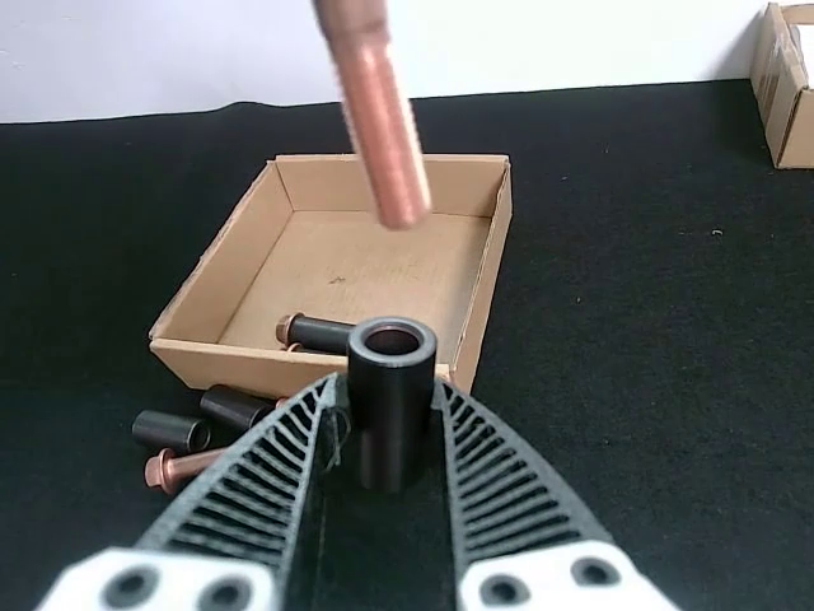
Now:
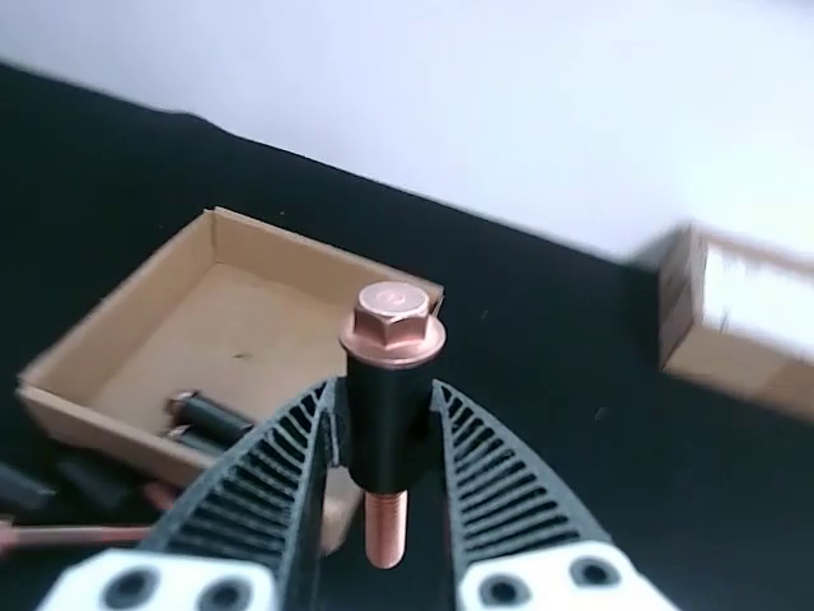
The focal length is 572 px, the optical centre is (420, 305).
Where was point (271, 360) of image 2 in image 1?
[363, 275]
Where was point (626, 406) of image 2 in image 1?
[747, 214]
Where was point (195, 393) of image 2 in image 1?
[297, 316]
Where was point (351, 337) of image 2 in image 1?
moved
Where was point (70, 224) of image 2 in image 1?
[166, 222]
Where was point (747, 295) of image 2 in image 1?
out of view
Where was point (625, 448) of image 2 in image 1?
[756, 254]
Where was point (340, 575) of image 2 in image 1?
hidden
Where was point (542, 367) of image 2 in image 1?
[640, 205]
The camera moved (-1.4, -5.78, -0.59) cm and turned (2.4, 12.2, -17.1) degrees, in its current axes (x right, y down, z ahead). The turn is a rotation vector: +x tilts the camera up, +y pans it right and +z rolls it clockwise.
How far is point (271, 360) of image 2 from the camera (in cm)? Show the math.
In image 1: (363, 275)
Lens distortion: small
Corrected for the turn = (363, 275) rotated by (-2.4, -12.2, 17.1) degrees = (246, 263)
Shift in y = 263 − 360 = -97 px
Pixels from centre = 263 − 305 = -42 px
Depth = (focal length × move down − pixels from centre × move ahead) ÷ shift = (572 × (-5.78) − (-42) × (-0.59)) ÷ (-97) = (-3306.16 − 24.78) ÷ (-97) = -3330.94 ÷ (-97) = 34.3 cm
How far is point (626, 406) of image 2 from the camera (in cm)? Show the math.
In image 1: (747, 214)
Lens distortion: small
Corrected for the turn = (747, 214) rotated by (-2.4, -12.2, 17.1) degrees = (609, 319)
Shift in y = 319 − 406 = -87 px
Pixels from centre = 319 − 305 = 14 px
Depth = (focal length × move down − pixels from centre × move ahead) ÷ shift = (572 × (-5.78) − 14 × (-0.59)) ÷ (-87) = (-3306.16 − (-8.26)) ÷ (-87) = -3297.9 ÷ (-87) = 37.9 cm
